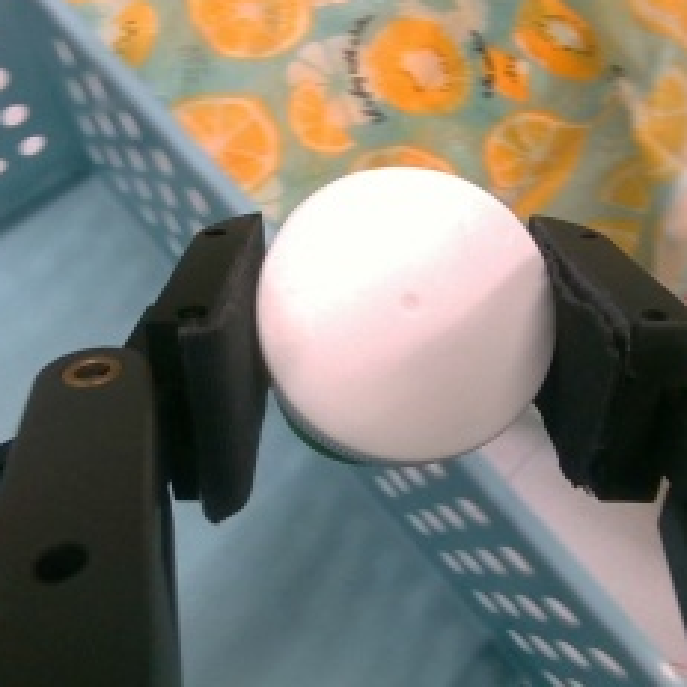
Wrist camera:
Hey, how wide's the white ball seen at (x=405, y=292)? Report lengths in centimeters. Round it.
The white ball seen at (x=405, y=292) has a width of 4 cm.
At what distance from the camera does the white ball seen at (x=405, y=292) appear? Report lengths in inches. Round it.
The estimated depth of the white ball seen at (x=405, y=292) from the camera is 3 in.
